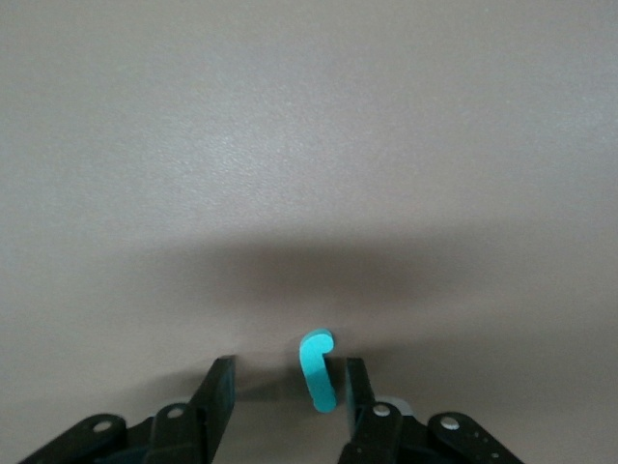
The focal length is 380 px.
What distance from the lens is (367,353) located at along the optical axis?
16.1 cm

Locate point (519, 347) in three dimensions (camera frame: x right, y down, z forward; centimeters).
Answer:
(9.2, 4.9, 16.5)

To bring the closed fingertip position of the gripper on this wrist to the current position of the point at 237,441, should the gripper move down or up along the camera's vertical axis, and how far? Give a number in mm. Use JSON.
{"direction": "down", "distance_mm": 26}

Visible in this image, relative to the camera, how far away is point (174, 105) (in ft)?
0.495

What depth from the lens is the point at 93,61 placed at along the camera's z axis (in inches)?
5.83

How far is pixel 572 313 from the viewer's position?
0.541ft

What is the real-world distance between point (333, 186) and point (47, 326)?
132mm

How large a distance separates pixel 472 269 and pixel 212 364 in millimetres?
117

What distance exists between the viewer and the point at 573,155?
0.526ft

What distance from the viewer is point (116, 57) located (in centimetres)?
14.9

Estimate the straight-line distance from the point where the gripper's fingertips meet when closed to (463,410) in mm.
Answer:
79

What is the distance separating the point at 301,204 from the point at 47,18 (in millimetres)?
124

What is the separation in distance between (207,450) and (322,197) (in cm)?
10.1

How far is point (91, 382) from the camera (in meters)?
0.156

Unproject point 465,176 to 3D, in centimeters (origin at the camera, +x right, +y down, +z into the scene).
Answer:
(6.5, -2.5, 15.9)

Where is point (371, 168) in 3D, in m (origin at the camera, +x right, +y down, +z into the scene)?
(0.025, -0.028, 0.156)

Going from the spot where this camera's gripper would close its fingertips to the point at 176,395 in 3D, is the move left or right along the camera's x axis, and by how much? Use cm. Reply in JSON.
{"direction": "left", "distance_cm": 4.8}

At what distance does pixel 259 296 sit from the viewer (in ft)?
0.517

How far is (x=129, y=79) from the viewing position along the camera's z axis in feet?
0.490

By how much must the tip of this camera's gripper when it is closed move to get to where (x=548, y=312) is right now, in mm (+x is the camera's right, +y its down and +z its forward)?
(115, -28, 0)

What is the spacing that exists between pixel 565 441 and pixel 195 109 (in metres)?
0.218

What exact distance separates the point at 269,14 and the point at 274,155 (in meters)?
0.056
